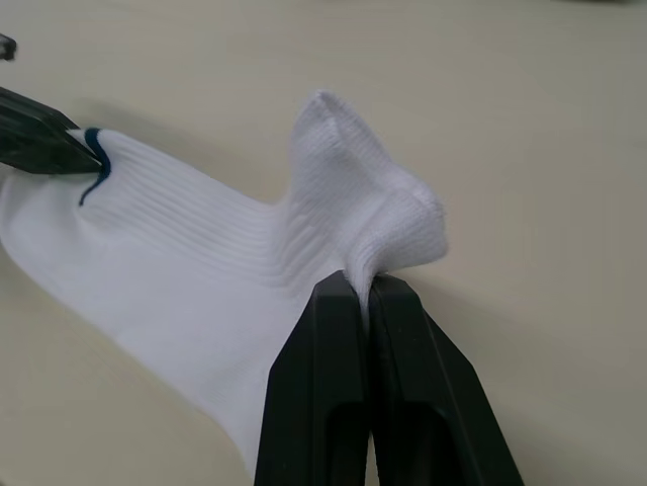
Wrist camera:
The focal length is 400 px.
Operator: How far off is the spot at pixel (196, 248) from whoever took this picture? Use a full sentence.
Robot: The distance between the lens and the spot at pixel (196, 248) is 165 millimetres.
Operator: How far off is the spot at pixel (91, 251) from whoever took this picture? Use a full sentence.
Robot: The distance between the lens and the spot at pixel (91, 251) is 176 millimetres.
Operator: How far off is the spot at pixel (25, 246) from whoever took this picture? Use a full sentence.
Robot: The distance between the lens and the spot at pixel (25, 246) is 180 millimetres.
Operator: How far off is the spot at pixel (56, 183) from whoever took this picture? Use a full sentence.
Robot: The distance between the lens and the spot at pixel (56, 183) is 193 millimetres.
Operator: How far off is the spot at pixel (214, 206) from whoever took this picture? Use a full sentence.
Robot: The distance between the lens and the spot at pixel (214, 206) is 174 millimetres.
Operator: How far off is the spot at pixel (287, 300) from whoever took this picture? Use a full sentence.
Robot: The distance between the lens and the spot at pixel (287, 300) is 129 millimetres.
